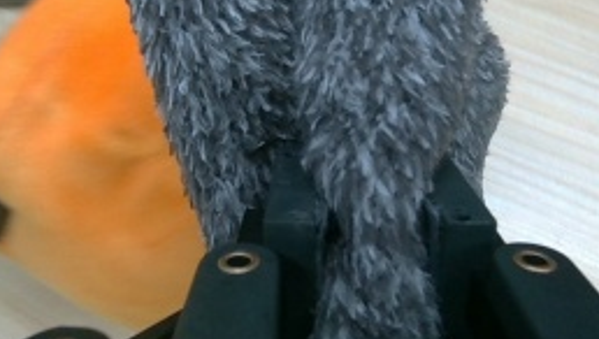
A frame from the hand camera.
Input: Find the depth of the spot at pixel x=340, y=307.
Output: 7.5cm
Input: Pick the nearer of the spot at pixel x=94, y=105 and the spot at pixel x=256, y=277.
Output: the spot at pixel x=256, y=277
Input: I want to know how far the spot at pixel x=444, y=268 is from the camera.
Output: 7.6cm
Input: How far off is the spot at pixel x=268, y=56 from whoever took this picture?
Output: 8.8cm
Input: If I'm looking through this camera, how far away is the spot at pixel x=444, y=275?
Output: 7.6cm
